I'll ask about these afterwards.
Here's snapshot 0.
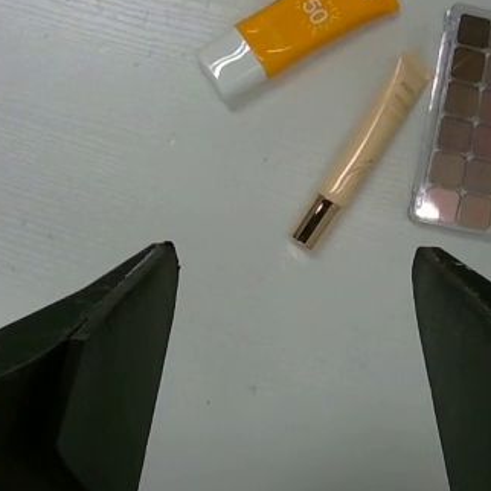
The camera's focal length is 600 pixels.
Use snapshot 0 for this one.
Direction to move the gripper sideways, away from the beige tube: left.
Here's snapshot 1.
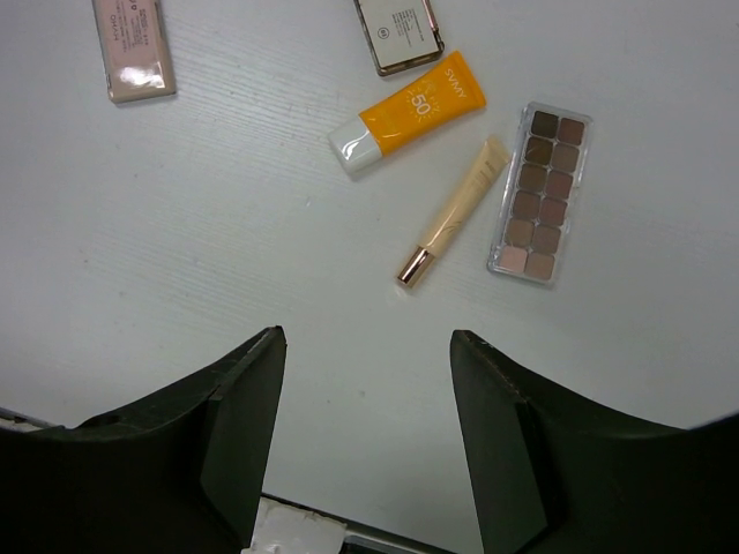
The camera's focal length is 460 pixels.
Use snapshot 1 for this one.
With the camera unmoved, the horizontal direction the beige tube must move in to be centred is left.
